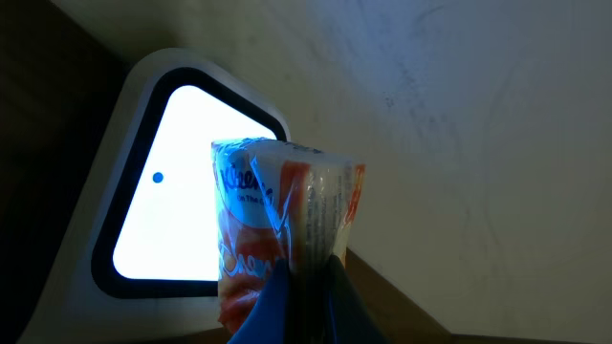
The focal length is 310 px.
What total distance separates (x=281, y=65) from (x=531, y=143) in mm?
165

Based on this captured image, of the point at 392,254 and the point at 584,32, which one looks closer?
the point at 584,32

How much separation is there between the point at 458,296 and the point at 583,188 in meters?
0.302

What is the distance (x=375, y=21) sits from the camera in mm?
148

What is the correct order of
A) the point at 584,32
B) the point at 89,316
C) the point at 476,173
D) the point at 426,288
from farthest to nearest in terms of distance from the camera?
the point at 426,288, the point at 476,173, the point at 584,32, the point at 89,316

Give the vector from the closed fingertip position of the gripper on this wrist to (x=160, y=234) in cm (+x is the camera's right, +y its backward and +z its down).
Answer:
(-5.2, -1.7, -1.2)

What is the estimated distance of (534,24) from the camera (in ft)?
0.461

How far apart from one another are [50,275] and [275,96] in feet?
0.465

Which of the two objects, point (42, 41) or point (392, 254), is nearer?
point (42, 41)

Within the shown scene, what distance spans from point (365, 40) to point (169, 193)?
11.8cm

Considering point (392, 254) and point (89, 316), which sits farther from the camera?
point (392, 254)

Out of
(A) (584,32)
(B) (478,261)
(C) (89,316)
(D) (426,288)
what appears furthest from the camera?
(D) (426,288)

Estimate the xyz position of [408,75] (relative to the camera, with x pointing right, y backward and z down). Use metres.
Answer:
(0.058, -0.169, -0.052)

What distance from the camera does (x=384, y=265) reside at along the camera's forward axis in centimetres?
40.8

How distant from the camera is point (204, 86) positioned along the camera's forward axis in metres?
0.120

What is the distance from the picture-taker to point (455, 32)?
0.484ft

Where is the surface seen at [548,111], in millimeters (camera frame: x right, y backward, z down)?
(140, -176, -34)

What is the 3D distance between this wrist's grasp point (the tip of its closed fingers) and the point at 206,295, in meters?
0.055

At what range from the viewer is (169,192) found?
114mm

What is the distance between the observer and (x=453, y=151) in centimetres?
21.1

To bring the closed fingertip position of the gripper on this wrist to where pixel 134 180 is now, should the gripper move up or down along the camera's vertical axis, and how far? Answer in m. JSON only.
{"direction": "up", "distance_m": 0.032}

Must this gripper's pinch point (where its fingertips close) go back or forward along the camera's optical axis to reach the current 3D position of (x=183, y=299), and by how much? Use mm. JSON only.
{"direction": "forward", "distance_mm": 26}

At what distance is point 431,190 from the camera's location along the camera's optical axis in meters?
0.252

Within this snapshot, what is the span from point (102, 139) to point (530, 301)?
1.791 ft

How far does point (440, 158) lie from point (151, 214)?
187 mm

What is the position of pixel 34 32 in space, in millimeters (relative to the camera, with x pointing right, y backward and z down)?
(-137, -157, -70)

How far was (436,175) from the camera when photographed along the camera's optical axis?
0.234m
